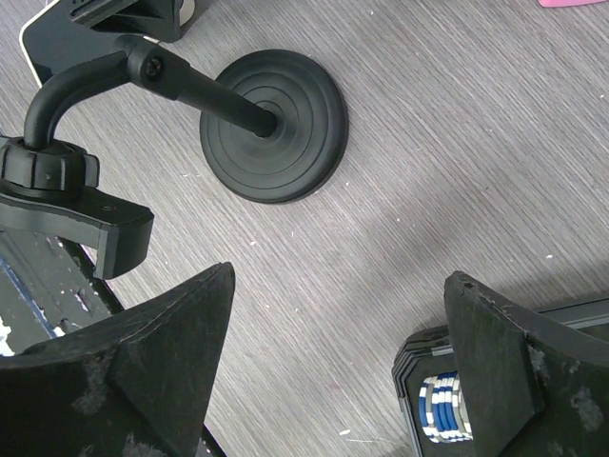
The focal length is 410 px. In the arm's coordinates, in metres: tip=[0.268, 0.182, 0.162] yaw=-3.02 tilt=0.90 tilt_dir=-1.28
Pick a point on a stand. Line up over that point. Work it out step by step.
Stand: at (273, 123)
Where the gripper would land: (382, 252)
Offset right in the picture ~ -0.075 m
Offset up in the picture ~ 0.091 m
Picture right, in the arm's axes = (cos(yaw), sin(yaw)) = (cos(-3.02), sin(-3.02)) = (-0.993, -0.121)
Picture up, in the arm's axes = (-sin(yaw), cos(yaw)) = (0.121, -0.993)
Move = offset right * picture right + offset up * picture up = -0.075 * (-0.993, -0.121) + 0.091 * (0.121, -0.993) = (0.085, -0.081) m
Goal = tip + move = (0.268, 0.182) + (0.085, -0.081) = (0.353, 0.101) m
Distance to move = sqrt(0.085**2 + (-0.081)**2) = 0.117 m
Lined up to begin with (within 0.02 m)? 0.117 >= 0.02, so no
